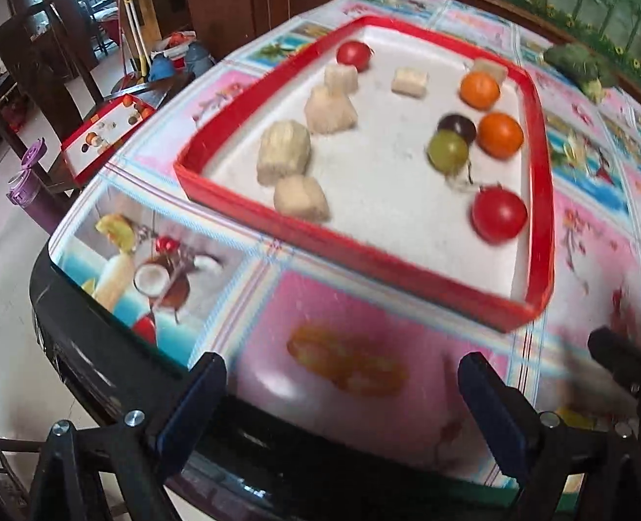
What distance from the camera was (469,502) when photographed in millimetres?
90

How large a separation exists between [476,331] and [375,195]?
0.090 metres

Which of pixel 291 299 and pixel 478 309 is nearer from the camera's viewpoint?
pixel 478 309

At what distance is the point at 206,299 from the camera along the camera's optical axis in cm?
13.8

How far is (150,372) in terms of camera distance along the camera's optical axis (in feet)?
0.378

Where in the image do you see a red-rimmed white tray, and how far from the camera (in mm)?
(538,206), 142 mm

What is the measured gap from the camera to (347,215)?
0.514 feet

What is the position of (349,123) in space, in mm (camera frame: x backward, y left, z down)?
(-181, -17, -89)

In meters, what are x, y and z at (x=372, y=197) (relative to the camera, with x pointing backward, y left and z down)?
(-0.162, -0.028, -0.035)

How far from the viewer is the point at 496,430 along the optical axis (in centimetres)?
6.8

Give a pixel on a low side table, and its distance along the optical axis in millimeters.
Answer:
[168,87], 686 millimeters

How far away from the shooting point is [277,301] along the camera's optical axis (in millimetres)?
137

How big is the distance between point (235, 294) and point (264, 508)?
100 mm

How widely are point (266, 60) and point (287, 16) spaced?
4.257 ft

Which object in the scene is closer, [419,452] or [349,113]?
[419,452]

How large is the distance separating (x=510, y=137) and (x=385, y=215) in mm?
112

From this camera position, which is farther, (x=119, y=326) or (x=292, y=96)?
(x=292, y=96)

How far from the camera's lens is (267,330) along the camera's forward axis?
131 mm

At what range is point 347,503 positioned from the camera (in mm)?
94
